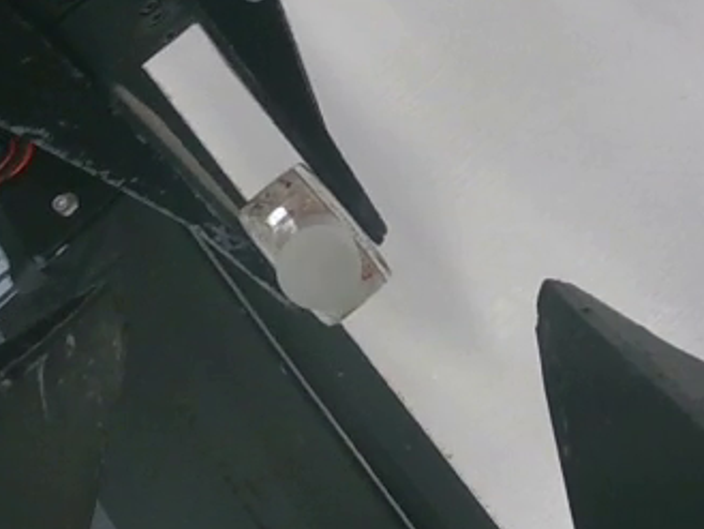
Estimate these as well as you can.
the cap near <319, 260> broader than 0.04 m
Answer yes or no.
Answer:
no
